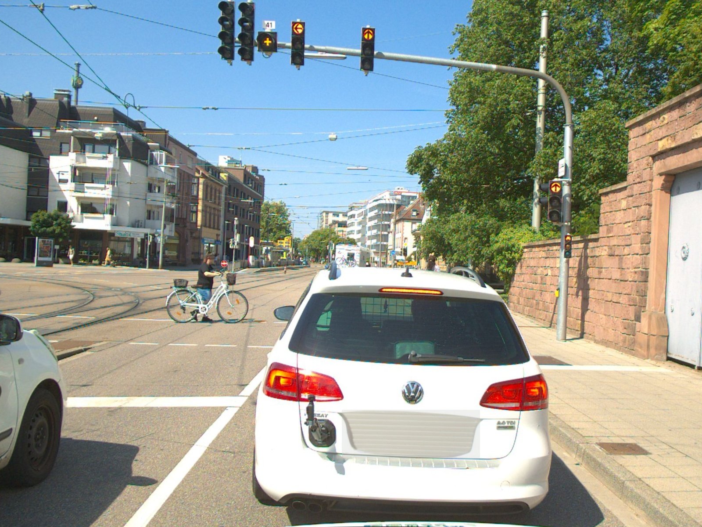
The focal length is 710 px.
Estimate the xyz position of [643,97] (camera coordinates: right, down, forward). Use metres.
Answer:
(9.78, -5.29, 23.23)

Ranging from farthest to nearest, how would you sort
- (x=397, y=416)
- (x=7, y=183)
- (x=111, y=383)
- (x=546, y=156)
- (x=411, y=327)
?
(x=7, y=183) → (x=546, y=156) → (x=111, y=383) → (x=411, y=327) → (x=397, y=416)

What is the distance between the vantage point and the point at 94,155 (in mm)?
68944

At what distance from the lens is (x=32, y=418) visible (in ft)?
15.2

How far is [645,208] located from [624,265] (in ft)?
4.12

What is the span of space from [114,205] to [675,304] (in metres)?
65.1

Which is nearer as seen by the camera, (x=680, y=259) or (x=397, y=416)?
(x=397, y=416)

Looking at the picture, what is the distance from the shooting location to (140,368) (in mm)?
9640

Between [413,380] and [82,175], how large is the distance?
73.1 metres

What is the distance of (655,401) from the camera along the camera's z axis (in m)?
7.51

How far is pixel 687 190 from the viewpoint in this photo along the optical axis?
10.9 m

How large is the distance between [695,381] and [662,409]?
2331mm

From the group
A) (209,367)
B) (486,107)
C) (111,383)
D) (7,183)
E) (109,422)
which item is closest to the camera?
(109,422)

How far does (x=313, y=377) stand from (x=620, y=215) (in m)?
10.3

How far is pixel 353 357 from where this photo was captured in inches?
143

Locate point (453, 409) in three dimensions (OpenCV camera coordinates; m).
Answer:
(0.52, 0.70, 3.57)

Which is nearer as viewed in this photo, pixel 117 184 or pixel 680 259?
pixel 680 259

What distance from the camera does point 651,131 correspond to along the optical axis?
38.3 ft

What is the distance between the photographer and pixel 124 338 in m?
12.9

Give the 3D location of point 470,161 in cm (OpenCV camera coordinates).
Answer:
(432, -352, 2545)

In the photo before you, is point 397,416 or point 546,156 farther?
point 546,156

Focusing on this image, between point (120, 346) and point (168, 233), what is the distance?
68.9 metres

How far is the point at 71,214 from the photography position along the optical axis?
2724 inches
